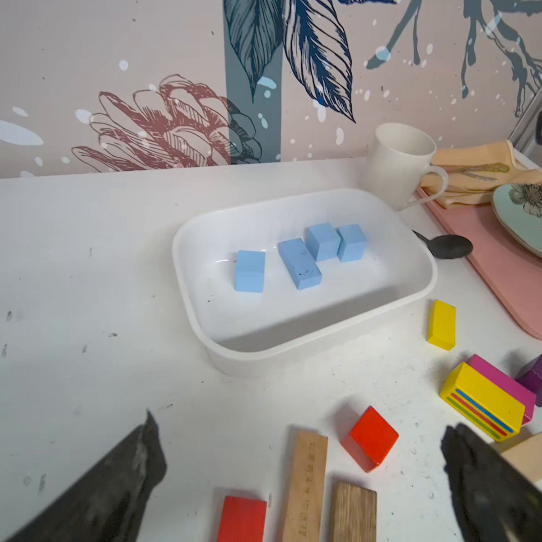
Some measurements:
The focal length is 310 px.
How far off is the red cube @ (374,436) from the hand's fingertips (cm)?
16.4 centimetres
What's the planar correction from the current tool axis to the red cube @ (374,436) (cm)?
right: 5.7 centimetres and down: 12.6 centimetres
